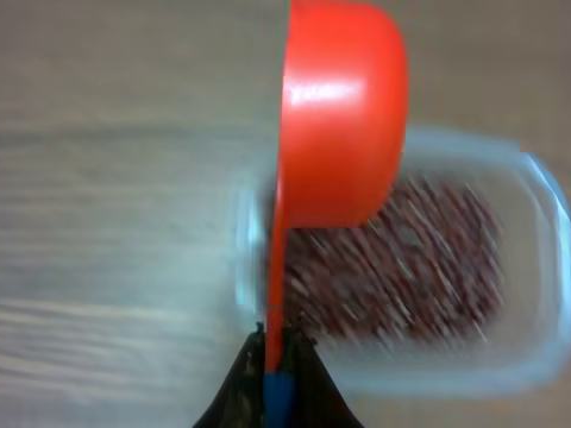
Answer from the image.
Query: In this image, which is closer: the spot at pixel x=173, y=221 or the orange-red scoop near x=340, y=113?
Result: The orange-red scoop near x=340, y=113 is closer.
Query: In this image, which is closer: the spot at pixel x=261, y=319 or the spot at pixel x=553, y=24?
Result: The spot at pixel x=261, y=319 is closer.
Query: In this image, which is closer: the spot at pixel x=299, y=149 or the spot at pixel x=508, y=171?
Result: The spot at pixel x=299, y=149 is closer.
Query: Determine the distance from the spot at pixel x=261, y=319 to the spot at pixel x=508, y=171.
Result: Roughly 19.3 cm.
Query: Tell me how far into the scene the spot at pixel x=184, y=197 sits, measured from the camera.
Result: 24.2 cm, roughly.
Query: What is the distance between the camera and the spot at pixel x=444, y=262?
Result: The depth is 23.6 cm.
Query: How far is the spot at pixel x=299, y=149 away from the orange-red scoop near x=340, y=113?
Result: 1.2 cm
